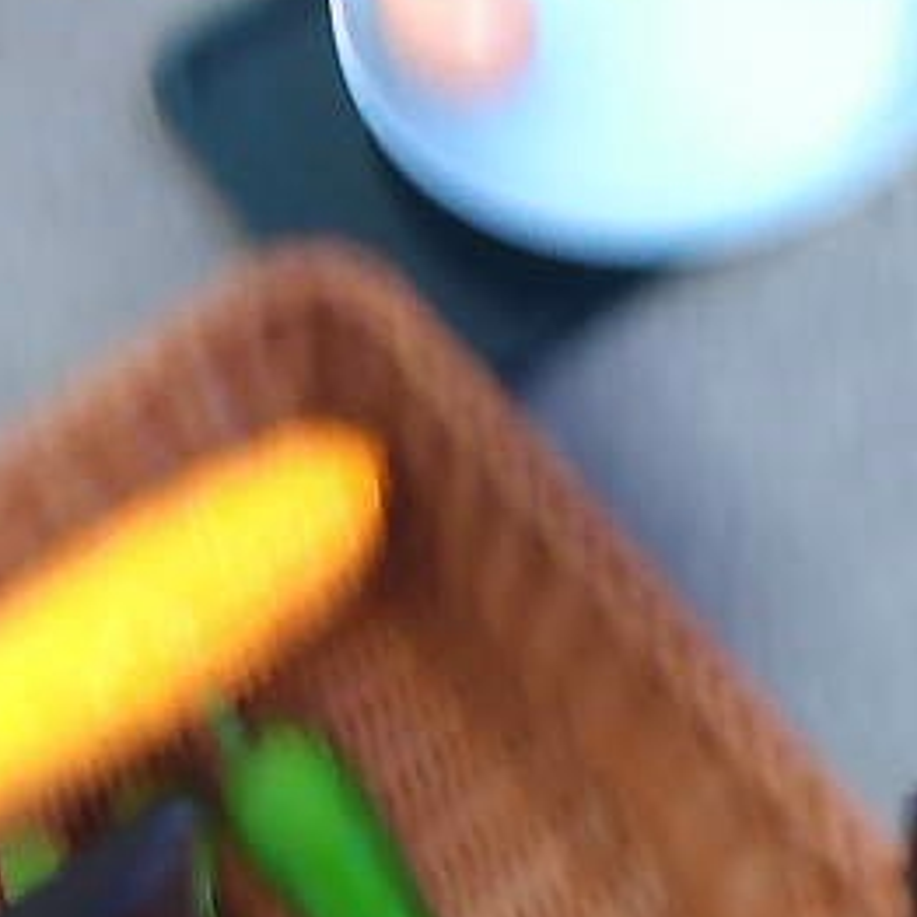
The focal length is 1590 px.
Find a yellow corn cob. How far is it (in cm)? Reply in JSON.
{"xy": [159, 610], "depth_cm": 38.5}
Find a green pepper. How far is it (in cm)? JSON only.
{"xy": [306, 820], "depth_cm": 37.2}
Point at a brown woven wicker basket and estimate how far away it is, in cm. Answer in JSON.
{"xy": [673, 915], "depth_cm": 38.9}
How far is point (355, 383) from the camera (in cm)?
41.5
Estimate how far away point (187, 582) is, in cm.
38.7
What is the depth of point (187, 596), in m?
0.387
